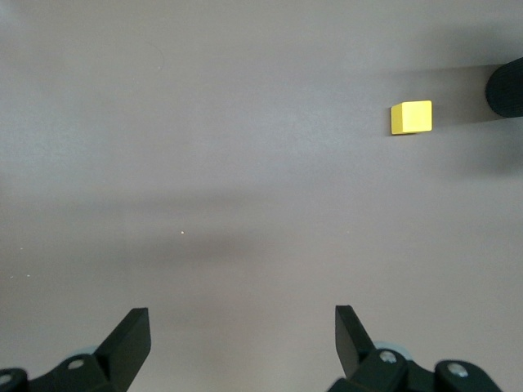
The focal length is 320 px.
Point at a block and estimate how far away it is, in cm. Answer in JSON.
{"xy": [411, 118], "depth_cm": 52.5}
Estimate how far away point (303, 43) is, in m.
0.554
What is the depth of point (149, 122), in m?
0.571
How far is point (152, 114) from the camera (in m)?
0.569
